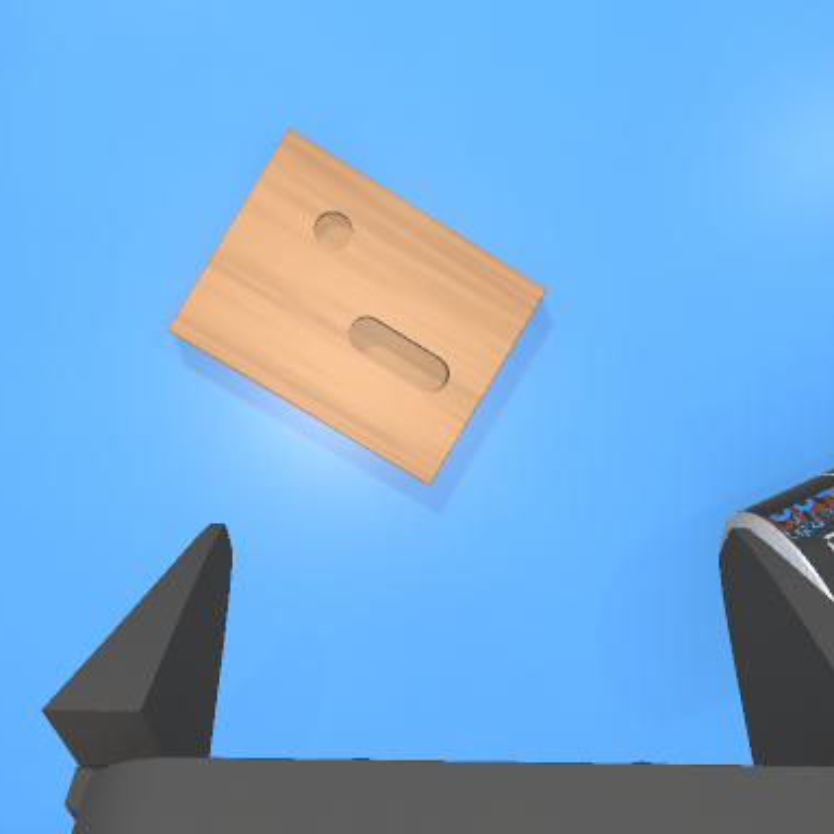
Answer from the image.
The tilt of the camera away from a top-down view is 6°.
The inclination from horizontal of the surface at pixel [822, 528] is 54°.
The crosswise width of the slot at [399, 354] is 1.0 cm.
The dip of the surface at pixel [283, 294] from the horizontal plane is 0°.
